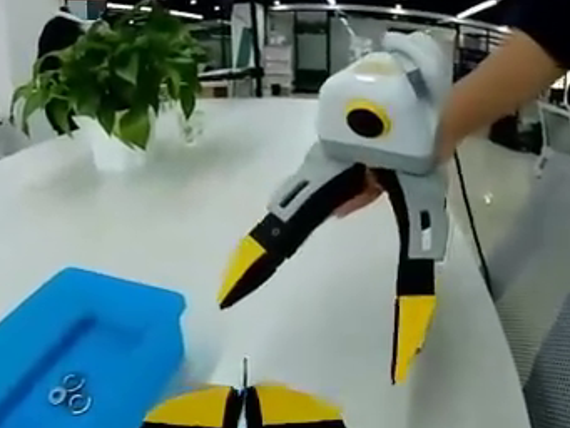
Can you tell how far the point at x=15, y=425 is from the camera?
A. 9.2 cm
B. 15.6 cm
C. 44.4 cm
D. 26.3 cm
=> B
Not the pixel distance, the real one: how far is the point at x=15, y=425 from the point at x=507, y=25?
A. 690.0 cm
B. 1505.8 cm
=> A
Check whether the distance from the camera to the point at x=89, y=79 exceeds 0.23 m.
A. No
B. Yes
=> B
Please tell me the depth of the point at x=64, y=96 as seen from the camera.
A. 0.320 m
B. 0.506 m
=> B
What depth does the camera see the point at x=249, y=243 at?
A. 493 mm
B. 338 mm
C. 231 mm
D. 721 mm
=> C
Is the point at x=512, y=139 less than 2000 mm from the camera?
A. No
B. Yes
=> A
